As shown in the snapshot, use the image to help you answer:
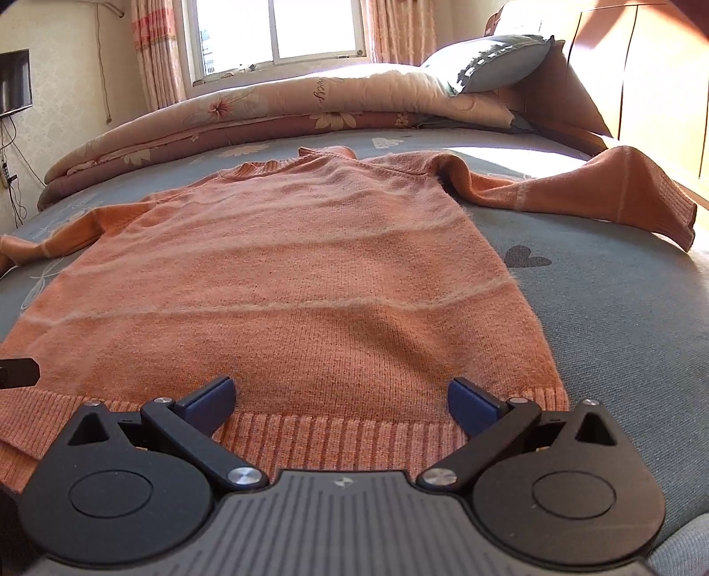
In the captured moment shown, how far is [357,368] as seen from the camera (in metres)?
0.159

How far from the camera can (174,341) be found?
0.607 ft

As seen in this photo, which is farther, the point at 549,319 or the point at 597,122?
the point at 597,122

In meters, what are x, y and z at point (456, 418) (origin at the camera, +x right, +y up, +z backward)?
(0.047, -0.047, -0.126)

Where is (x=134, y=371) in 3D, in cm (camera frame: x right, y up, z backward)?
(-12.5, -4.0, -16.7)

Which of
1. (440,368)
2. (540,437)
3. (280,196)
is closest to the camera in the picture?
(540,437)

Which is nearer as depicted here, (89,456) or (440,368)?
(89,456)

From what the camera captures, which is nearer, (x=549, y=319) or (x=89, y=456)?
(x=89, y=456)

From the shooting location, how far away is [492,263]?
20.6 cm

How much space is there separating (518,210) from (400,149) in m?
0.344

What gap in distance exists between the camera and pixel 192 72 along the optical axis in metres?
2.008

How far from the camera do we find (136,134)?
3.010 ft

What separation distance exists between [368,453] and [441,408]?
0.128ft

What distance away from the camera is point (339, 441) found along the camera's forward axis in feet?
0.425

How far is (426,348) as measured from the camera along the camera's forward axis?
0.166 meters

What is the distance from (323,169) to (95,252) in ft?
1.110

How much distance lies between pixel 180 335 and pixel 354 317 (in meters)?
0.108

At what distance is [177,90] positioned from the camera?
1.957 meters

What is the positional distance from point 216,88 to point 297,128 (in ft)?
6.155

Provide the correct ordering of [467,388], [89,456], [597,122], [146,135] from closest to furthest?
[89,456] → [467,388] → [597,122] → [146,135]

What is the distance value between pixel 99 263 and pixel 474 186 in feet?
1.469

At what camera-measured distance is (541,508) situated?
0.042 meters

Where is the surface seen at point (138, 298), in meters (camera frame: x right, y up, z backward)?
(-0.163, 0.005, -0.229)
